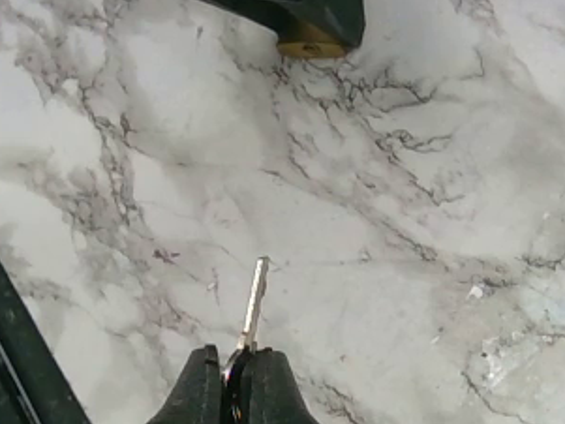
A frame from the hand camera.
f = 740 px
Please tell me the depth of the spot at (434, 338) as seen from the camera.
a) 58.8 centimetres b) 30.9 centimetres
b
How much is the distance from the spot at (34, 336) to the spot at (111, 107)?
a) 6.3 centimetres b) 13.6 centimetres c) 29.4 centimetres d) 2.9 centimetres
b
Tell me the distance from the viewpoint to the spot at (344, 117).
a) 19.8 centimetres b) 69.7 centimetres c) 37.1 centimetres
c
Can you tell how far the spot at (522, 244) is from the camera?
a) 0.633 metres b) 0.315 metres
b
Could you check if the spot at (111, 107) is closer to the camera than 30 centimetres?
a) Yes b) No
b
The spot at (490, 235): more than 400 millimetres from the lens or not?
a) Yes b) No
b
